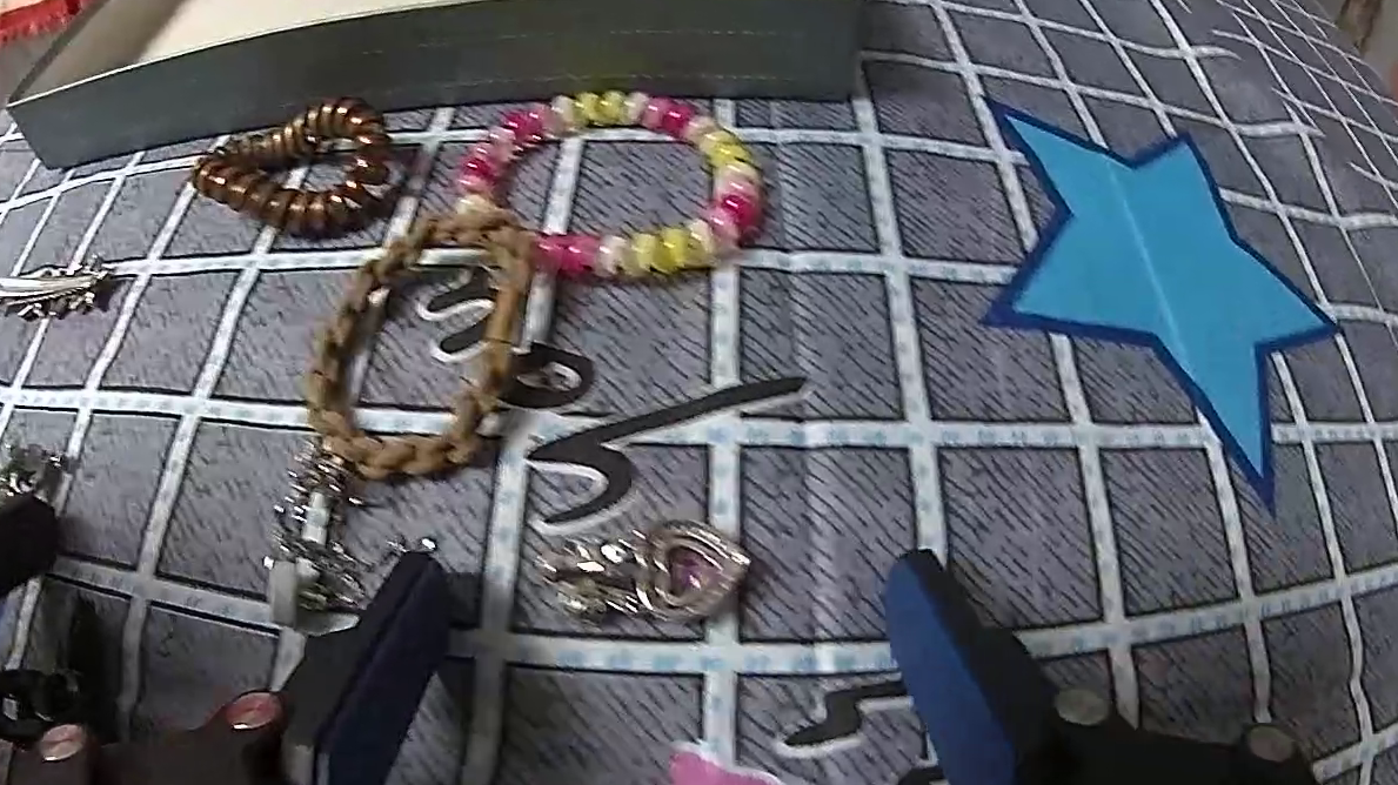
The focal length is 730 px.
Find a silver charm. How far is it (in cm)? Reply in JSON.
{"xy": [640, 575], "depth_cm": 12.2}
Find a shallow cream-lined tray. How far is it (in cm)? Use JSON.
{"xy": [301, 45], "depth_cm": 16.6}
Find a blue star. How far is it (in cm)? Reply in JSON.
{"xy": [1143, 257], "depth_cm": 16.2}
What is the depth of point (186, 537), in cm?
12.5
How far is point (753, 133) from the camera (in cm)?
18.2
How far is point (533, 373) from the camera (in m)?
0.14
